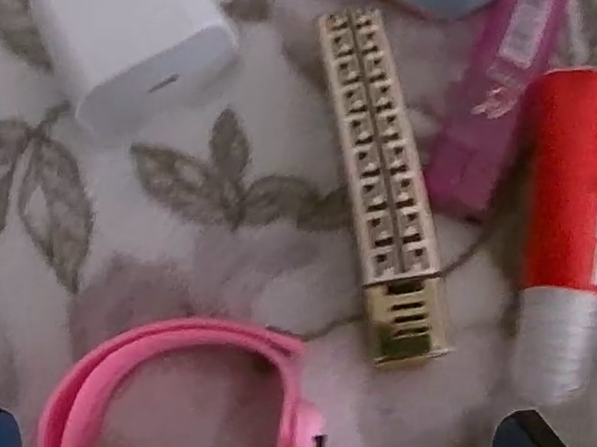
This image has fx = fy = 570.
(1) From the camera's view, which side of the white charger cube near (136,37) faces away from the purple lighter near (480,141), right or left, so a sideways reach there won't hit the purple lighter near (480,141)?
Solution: Left
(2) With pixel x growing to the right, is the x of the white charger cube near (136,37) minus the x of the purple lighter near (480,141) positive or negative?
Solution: Negative
